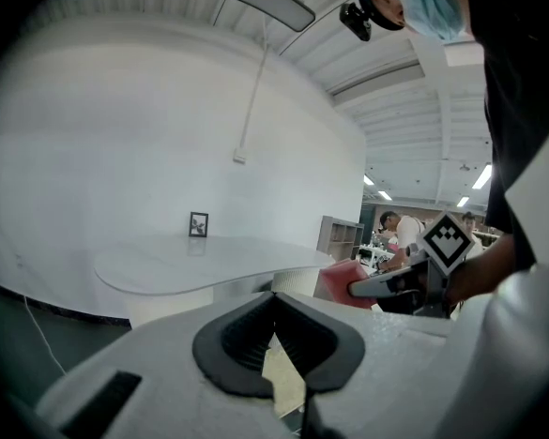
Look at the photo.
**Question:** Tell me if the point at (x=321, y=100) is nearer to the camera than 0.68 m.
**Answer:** no

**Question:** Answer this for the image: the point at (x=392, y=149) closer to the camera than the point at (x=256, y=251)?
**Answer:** no

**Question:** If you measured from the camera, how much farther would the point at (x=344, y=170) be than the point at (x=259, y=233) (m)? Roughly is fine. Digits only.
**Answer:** 0.6

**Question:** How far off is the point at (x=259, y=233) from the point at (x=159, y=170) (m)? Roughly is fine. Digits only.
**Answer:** 0.8

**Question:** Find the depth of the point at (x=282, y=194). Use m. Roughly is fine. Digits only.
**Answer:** 1.2

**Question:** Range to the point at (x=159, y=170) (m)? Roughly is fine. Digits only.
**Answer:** 0.7

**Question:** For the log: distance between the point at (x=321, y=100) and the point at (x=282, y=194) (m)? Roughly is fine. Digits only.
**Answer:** 1.3

